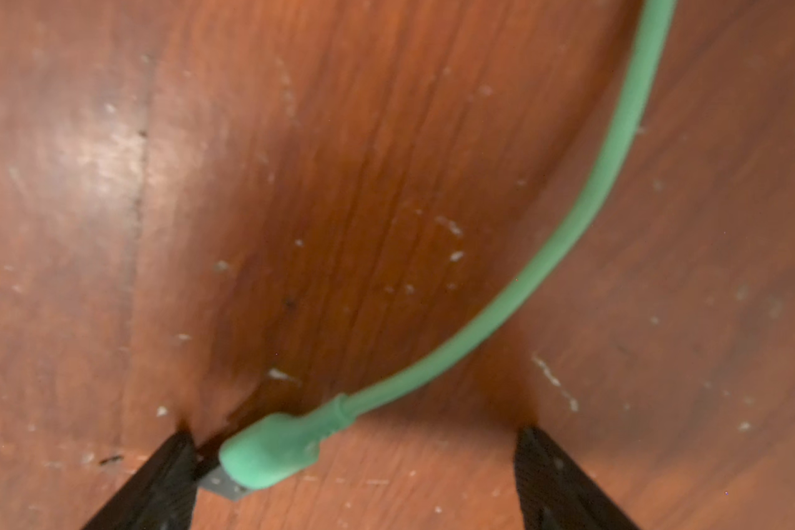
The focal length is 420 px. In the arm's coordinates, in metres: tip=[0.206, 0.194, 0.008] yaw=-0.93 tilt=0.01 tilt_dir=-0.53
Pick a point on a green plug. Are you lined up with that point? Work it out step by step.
Green plug: at (273, 457)
Where the gripper would land: (348, 449)
Error right in the image: about -0.016 m
Error up in the image: about 0.003 m
Image right, in the arm's axes = (cos(yaw), sin(yaw)) = (cos(-0.93), sin(-0.93)) = (0.598, -0.802)
Image up, in the arm's axes = (-sin(yaw), cos(yaw)) = (0.802, 0.598)
Move = error right * image right + error up * image up = -0.016 * (0.598, -0.802) + 0.003 * (0.802, 0.598) = (-0.007, 0.015) m
New position = tip + move = (0.206, 0.194) + (-0.007, 0.015) = (0.199, 0.209) m
Length of the move = sqrt((-0.007)^2 + 0.015^2) = 0.017 m
Lined up (within 0.02 m)? 0.017 < 0.02, so yes
